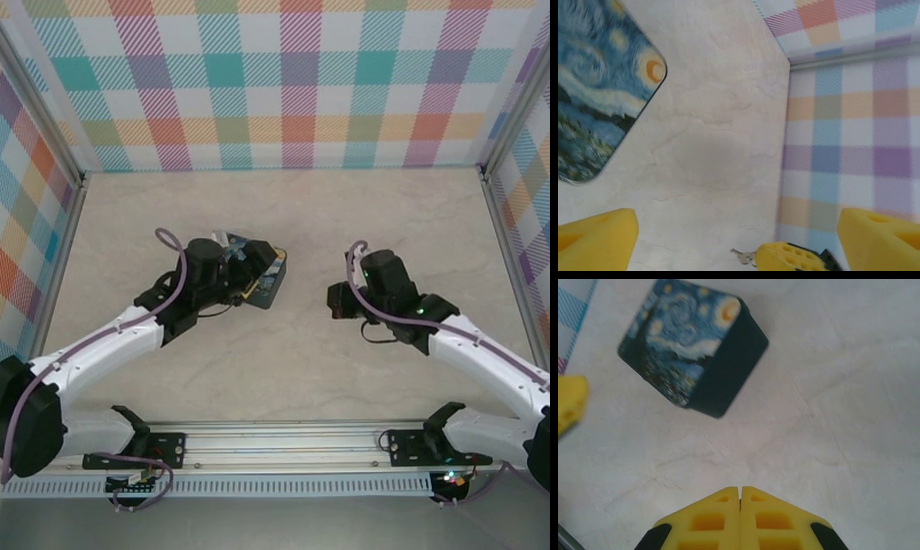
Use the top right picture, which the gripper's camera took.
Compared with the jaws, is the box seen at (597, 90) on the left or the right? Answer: Left.
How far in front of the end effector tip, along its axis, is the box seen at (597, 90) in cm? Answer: Roughly 8.7 centimeters.
